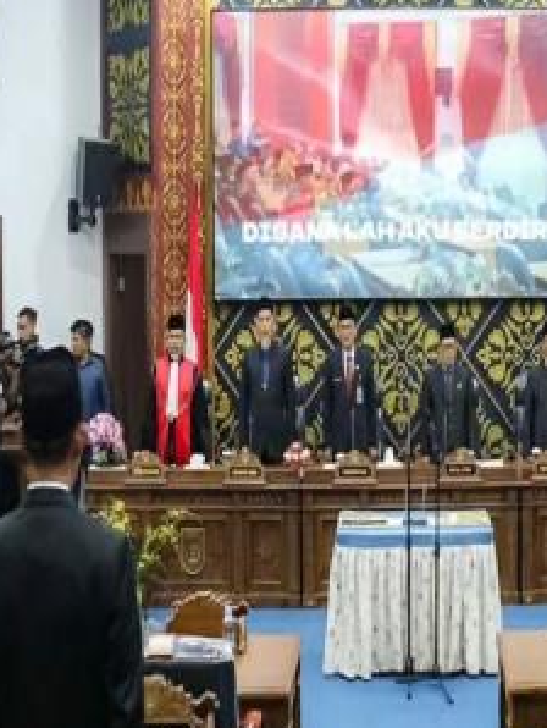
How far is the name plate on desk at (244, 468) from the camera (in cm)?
1046.9
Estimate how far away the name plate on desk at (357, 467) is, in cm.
1050.0
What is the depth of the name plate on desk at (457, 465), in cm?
1060.5
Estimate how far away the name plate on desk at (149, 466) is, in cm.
1060.9
